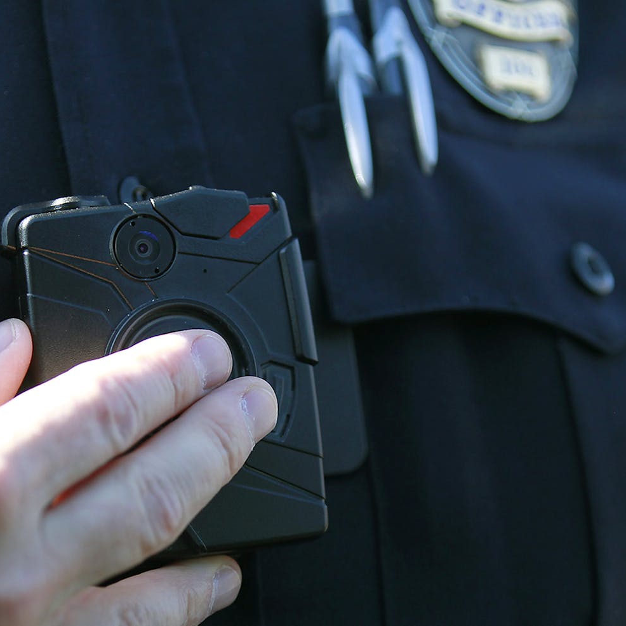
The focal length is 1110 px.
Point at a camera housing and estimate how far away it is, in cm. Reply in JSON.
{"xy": [179, 291], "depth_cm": 25.7}
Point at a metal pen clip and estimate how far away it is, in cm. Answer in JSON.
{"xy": [413, 80], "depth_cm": 29.7}
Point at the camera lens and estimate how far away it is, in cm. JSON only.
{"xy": [144, 246], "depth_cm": 25.4}
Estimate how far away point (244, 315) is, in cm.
25.9
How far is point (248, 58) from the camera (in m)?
0.304
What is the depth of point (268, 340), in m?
0.260
